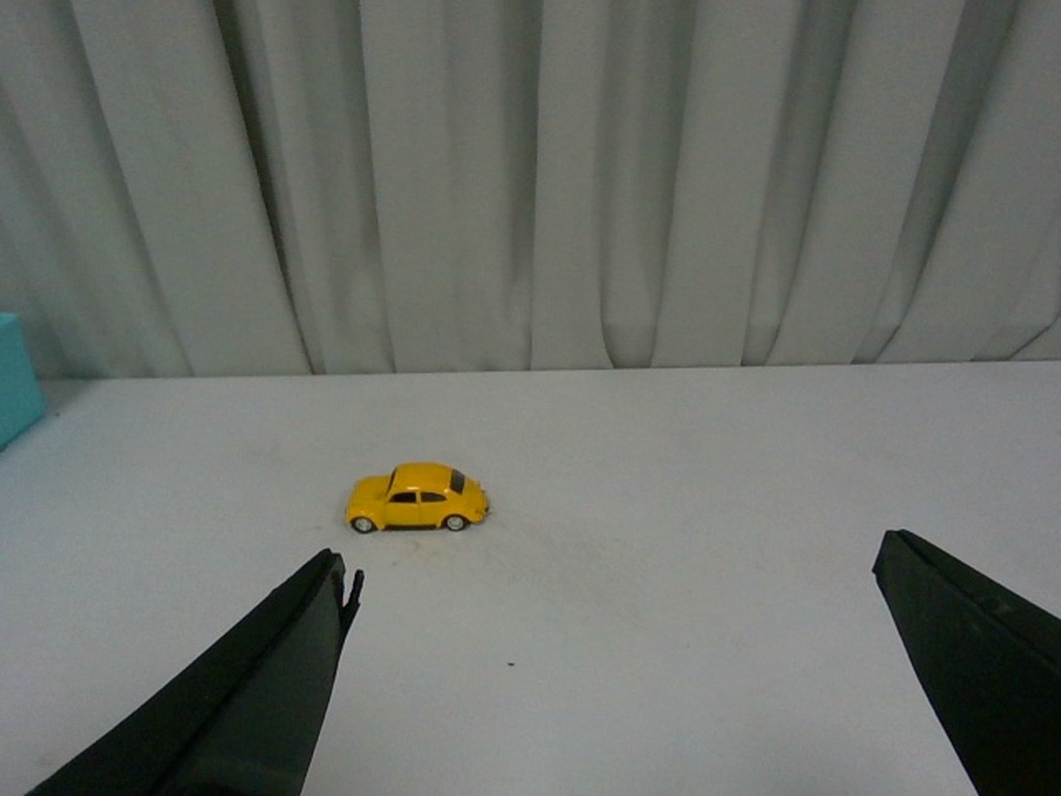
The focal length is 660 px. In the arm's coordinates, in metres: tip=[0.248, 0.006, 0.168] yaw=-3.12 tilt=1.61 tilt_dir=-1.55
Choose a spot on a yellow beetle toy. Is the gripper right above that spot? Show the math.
Yellow beetle toy: at (418, 499)
Where the gripper would land: below the picture
Offset right in the picture ~ -0.092 m
Offset up in the picture ~ 0.301 m
Picture right, in the arm's axes = (cos(yaw), sin(yaw)) = (cos(-3.12), sin(-3.12)) = (-1.000, -0.022)
Picture up, in the arm's axes = (-sin(yaw), cos(yaw)) = (0.022, -1.000)
Move = offset right * picture right + offset up * picture up = -0.092 * (-1.000, -0.022) + 0.301 * (0.022, -1.000) = (0.099, -0.299) m
Target = tip + move = (0.248, 0.006) + (0.099, -0.299) = (0.347, -0.293) m
Length of the move = sqrt(0.099**2 + (-0.299)**2) = 0.315 m
Lined up (within 0.02 m)? 0.315 >= 0.02, so no
